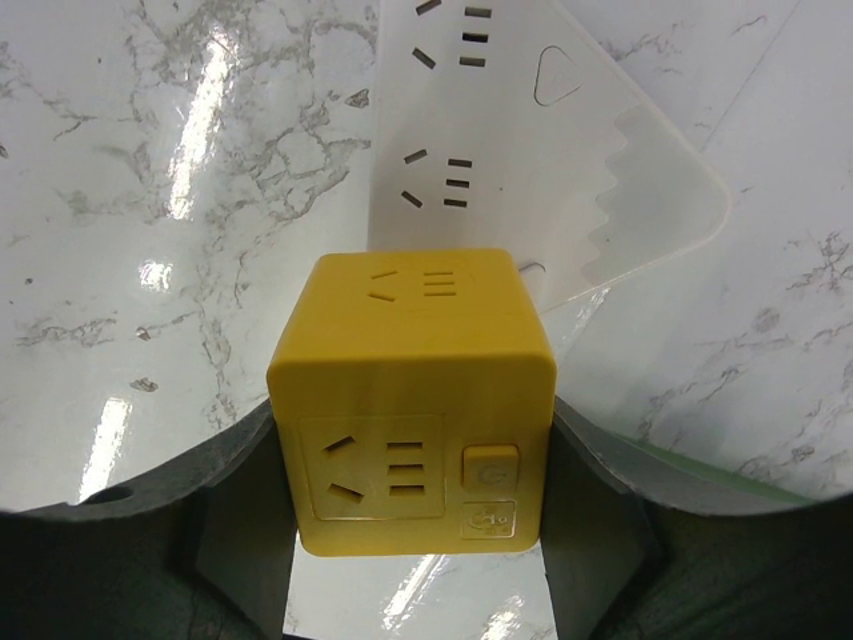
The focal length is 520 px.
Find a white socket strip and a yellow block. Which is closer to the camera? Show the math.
White socket strip: pixel (520, 143), depth ≈ 18.5 cm
Yellow block: pixel (413, 372), depth ≈ 10.5 cm
Comparison: 10.5 < 18.5
Closer to the camera: yellow block
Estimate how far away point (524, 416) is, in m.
0.111
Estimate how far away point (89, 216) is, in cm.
19.1
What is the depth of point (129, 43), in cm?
16.9
